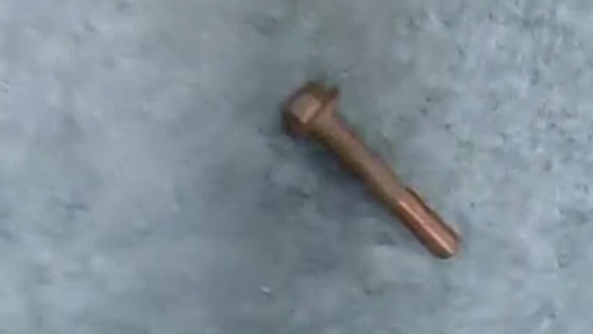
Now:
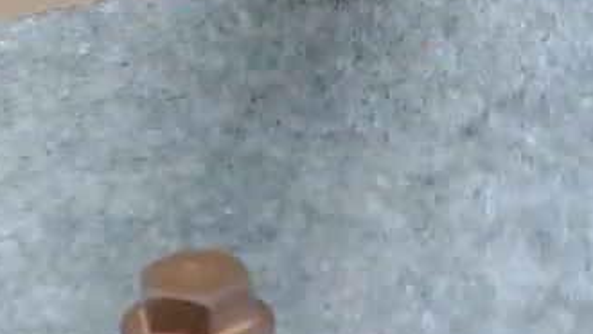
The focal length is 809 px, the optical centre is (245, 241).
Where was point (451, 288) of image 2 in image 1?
[585, 330]
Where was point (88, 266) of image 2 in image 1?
[240, 228]
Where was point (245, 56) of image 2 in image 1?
[427, 57]
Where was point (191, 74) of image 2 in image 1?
[373, 62]
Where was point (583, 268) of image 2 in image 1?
out of view
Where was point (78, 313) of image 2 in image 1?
[220, 273]
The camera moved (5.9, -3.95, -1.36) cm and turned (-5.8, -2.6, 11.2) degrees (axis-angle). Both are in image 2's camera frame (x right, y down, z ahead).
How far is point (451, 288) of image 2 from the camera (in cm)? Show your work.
Match in image 1: (585, 330)
Lens distortion: small
Corrected for the turn = (585, 330) rotated by (5.8, 2.6, -11.2) degrees = (631, 177)
Disparity in x = 631 − 451 = 180 px
Pixels from centre = 631 − 245 = 386 px
Depth = (focal length × move right − pixels from centre × move ahead) ÷ disparity = (809 × 5.9 − 386 × (-1.36)) ÷ 180 = (4773.1 − (-524.96)) ÷ 180 = 5298.06 ÷ 180 = 29.4 cm
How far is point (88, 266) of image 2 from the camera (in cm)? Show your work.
Match in image 1: (240, 228)
Lens distortion: small
Corrected for the turn = (240, 228) rotated by (5.8, 2.6, -11.2) degrees = (266, 144)
Disparity in x = 266 − 88 = 178 px
Pixels from centre = 266 − 245 = 21 px
Depth = (focal length × move right − pixels from centre × move ahead) ÷ disparity = (809 × 5.9 − 21 × (-1.36)) ÷ 178 = (4773.1 − (-28.56)) ÷ 178 = 4801.66 ÷ 178 = 27.0 cm
